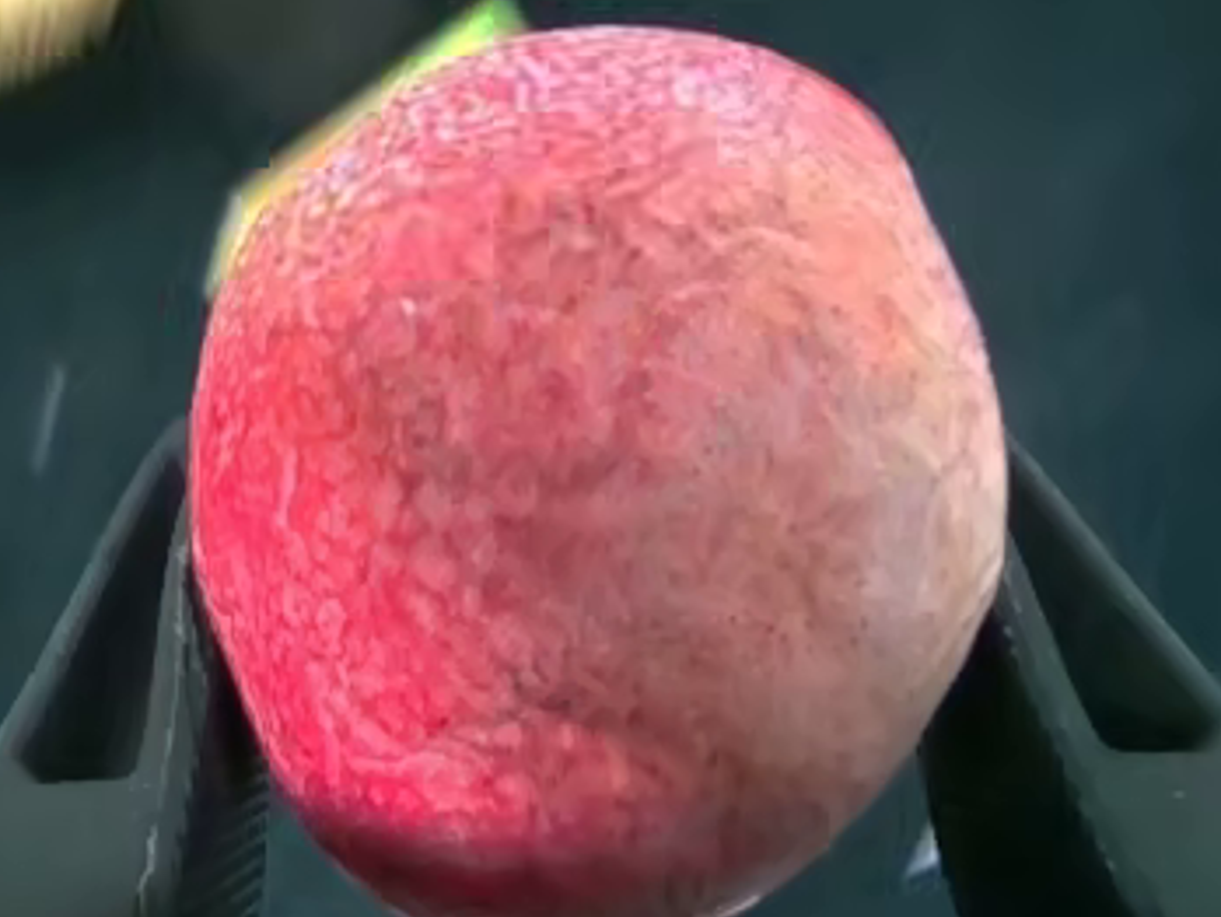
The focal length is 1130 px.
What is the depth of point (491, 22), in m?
0.226
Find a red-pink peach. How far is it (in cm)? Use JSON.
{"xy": [600, 498], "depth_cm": 6.4}
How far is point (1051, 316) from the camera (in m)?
0.290
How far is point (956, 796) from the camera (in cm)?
8.7
